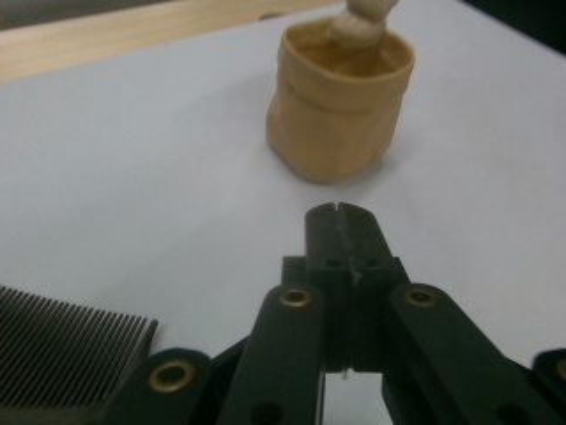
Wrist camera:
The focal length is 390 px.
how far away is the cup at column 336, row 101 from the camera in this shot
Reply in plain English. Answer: Seen from the camera, the cup at column 336, row 101 lies at a depth of 0.193 metres.
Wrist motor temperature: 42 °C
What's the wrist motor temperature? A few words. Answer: 42 °C
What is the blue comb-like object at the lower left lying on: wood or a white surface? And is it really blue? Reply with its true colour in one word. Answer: Black
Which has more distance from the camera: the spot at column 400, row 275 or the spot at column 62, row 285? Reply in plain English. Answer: Between the spot at column 62, row 285 and the spot at column 400, row 275, the one lying at greater depth is the spot at column 62, row 285.
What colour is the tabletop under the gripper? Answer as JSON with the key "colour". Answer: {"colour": "white"}
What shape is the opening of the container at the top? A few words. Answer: Roughly round, slightly uneven
